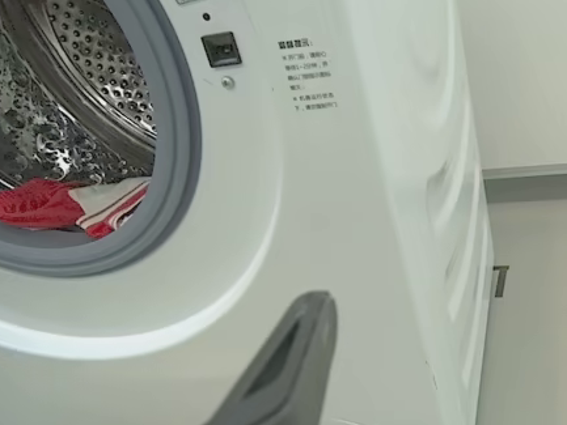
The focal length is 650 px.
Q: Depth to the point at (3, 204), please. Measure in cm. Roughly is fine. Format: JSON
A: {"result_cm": 63}
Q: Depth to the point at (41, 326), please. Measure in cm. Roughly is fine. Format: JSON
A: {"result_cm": 63}
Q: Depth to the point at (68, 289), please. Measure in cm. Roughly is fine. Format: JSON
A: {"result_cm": 60}
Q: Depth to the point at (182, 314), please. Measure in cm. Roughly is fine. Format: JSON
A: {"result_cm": 57}
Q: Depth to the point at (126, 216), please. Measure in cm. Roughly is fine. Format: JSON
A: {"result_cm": 58}
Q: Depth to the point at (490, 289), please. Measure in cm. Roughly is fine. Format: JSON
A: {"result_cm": 86}
